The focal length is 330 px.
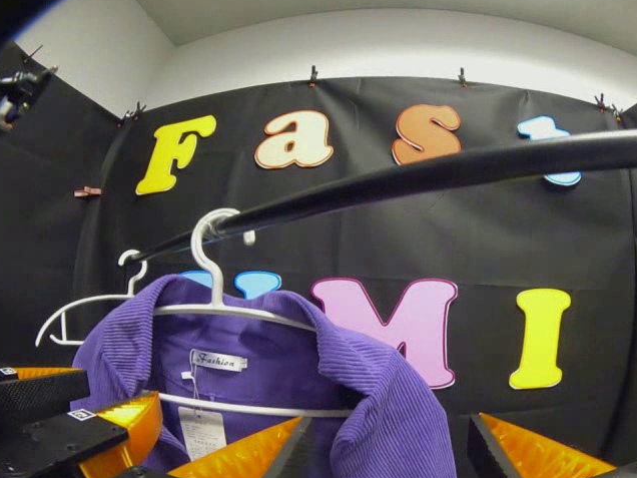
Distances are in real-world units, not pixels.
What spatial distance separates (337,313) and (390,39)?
1417 mm

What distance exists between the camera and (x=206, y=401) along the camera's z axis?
0.833 ft

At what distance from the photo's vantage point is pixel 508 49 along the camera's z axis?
1.079m

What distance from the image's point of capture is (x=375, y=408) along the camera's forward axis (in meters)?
0.211

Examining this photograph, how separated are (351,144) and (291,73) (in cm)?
70.7

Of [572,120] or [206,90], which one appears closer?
[572,120]

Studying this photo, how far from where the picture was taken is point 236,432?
252mm

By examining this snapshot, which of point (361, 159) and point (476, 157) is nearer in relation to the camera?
point (476, 157)

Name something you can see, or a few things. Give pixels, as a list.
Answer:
- hanger (217,285)

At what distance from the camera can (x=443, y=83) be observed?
2.969ft

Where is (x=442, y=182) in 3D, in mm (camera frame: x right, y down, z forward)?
(57, -31, 142)

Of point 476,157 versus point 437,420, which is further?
point 437,420

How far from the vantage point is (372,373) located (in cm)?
22.2

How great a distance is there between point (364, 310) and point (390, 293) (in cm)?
8.0

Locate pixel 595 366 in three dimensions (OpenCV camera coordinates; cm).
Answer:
(76.9, 39.9, 58.3)

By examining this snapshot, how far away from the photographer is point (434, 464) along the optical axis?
214 millimetres

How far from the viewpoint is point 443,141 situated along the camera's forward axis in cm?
83.3

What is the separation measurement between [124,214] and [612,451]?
6.206 ft
